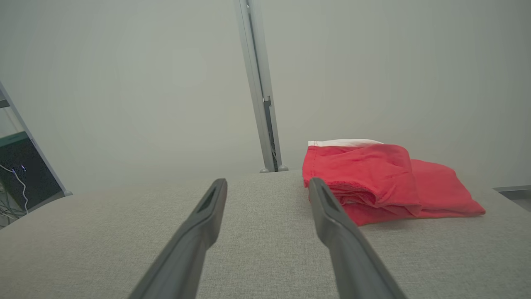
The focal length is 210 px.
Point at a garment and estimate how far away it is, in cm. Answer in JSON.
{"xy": [390, 187], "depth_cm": 25.0}
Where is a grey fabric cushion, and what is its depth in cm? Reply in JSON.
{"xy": [80, 248], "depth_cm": 32.1}
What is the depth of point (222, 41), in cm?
63.7
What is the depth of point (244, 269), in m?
0.238
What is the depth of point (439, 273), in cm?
19.7
